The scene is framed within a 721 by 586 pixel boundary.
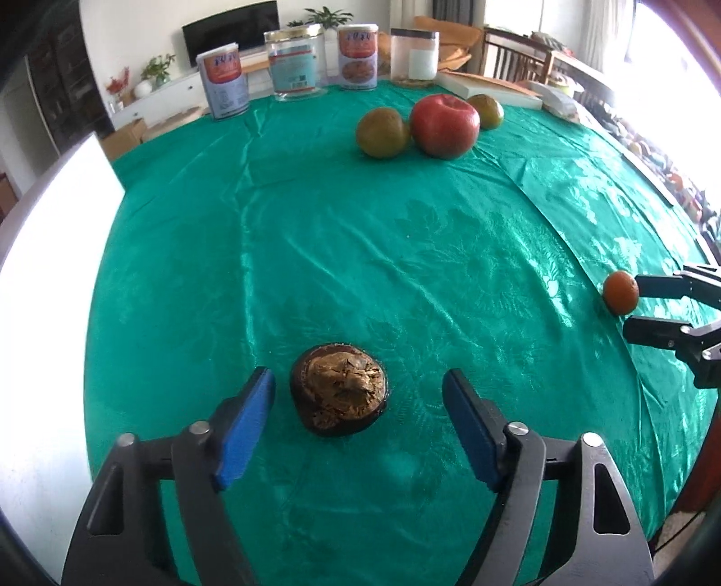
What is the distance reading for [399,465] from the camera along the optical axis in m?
0.107

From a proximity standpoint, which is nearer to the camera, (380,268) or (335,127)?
(380,268)

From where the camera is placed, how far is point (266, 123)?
295 millimetres

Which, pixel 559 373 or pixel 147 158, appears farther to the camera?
pixel 147 158

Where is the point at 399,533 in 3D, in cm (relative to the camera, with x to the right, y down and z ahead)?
(1.8, 10.3, 9.0)

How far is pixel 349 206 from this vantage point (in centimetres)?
19.5

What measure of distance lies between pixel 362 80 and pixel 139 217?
37.3 centimetres

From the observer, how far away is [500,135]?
10.93 inches

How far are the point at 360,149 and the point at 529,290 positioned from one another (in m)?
0.196

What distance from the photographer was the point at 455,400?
96mm

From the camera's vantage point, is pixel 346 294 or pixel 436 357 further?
pixel 346 294

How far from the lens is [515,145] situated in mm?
264

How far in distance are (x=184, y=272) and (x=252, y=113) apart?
0.300m

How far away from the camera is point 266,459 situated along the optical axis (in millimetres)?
109

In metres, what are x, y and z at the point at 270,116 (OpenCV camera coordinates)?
(-0.119, -0.251, 0.310)

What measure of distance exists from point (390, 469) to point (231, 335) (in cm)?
10.8

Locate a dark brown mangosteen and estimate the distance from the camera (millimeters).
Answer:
[339,395], 103 millimeters

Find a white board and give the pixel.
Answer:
(41, 253)

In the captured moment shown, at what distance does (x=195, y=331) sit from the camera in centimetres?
14.4
